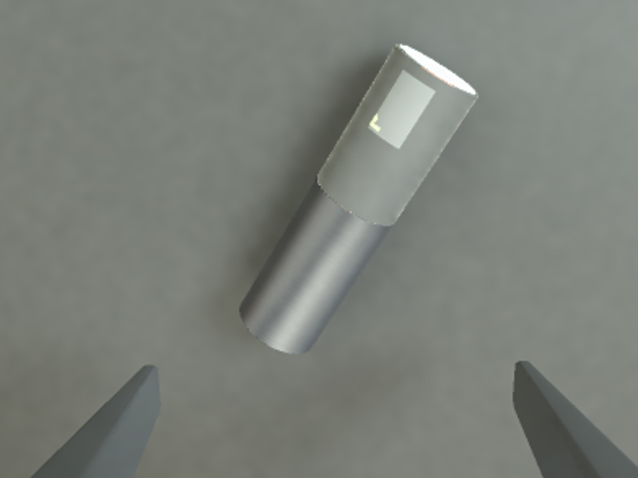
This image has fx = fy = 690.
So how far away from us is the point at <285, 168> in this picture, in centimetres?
around 14.8 centimetres
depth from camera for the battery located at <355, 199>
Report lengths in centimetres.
around 12.9 centimetres
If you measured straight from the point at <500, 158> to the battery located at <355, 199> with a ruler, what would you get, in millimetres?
around 34 millimetres
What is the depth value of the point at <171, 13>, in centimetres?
around 13.9 centimetres
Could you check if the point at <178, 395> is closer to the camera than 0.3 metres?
yes
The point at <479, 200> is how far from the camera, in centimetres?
around 14.4 centimetres
